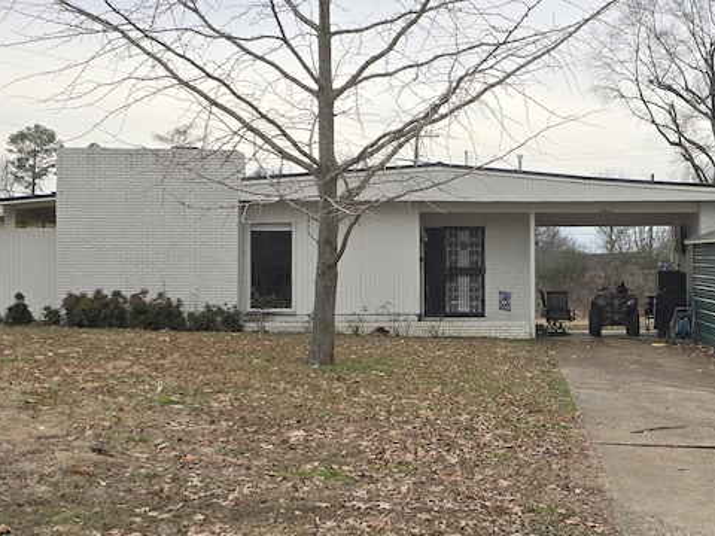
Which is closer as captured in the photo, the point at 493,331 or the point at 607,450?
the point at 607,450

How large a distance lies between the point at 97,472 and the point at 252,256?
12.0 metres

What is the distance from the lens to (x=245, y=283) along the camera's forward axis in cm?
1709

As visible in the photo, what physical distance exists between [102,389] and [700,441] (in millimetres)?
5675

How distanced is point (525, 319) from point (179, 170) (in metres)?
7.91

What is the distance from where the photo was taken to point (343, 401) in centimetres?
854

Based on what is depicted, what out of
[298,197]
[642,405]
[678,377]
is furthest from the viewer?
[298,197]

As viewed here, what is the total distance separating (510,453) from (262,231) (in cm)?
1113

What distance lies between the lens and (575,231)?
41.3 metres

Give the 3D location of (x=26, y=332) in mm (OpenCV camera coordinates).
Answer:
(-5803, 1134, 14613)

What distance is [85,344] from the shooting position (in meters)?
12.4

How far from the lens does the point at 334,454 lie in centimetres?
638

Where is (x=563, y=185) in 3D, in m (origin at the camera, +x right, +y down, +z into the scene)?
(4.10, -1.64, 16.45)

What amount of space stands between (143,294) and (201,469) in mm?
11497

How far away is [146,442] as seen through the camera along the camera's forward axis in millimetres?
6165

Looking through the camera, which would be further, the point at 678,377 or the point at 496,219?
the point at 496,219

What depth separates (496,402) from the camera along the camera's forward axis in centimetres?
918

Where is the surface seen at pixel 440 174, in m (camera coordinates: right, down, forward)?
(1.63, -1.83, 16.32)

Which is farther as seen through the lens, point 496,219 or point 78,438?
point 496,219

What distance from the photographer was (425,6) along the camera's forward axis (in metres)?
9.85

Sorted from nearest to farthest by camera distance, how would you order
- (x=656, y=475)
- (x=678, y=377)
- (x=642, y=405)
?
(x=656, y=475) < (x=642, y=405) < (x=678, y=377)

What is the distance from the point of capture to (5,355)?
34.6 feet

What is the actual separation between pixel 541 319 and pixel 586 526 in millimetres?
19174
